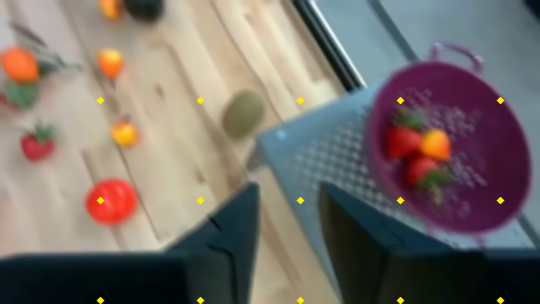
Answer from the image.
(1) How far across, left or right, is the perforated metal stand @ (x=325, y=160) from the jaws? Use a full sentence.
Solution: The arm's lateral step to align the jaws with the perforated metal stand @ (x=325, y=160) is 4.6 cm right.
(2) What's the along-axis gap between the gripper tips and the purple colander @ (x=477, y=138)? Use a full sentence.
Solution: Along the tool axis, the purple colander @ (x=477, y=138) sits beyond the tool tip by 16.7 cm.
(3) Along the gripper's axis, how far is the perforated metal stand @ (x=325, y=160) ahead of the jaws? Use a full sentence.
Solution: The forward offset of the perforated metal stand @ (x=325, y=160) from the gripper's fingertips along the approach axis is 16.0 cm.
